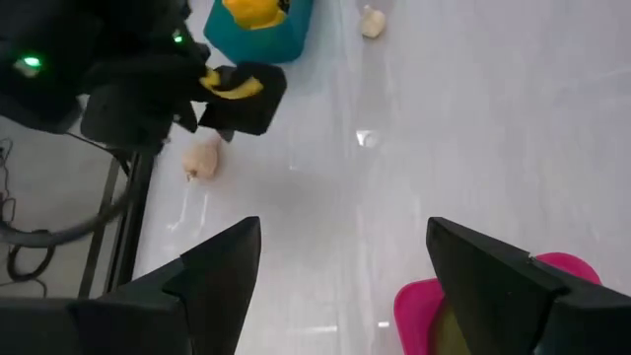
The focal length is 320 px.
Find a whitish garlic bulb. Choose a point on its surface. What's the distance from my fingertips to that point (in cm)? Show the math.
Where the fingertips would meet: at (347, 236), depth ≈ 11.0 cm
Whitish garlic bulb: at (200, 159), depth ≈ 37.4 cm
Ahead = object depth − fingertip depth = 37.4 − 11.0 = 26.4 cm
Right of the fingertips ≈ -14.8 cm
Down from the fingertips ≈ -4.4 cm
Straight-line distance = √(ahead² + right² + down²) = √(26.4² + (-14.8)² + (-4.4)²) = 30.6 cm
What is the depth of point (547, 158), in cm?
28.9
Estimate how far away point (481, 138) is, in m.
0.315
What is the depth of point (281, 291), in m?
0.318
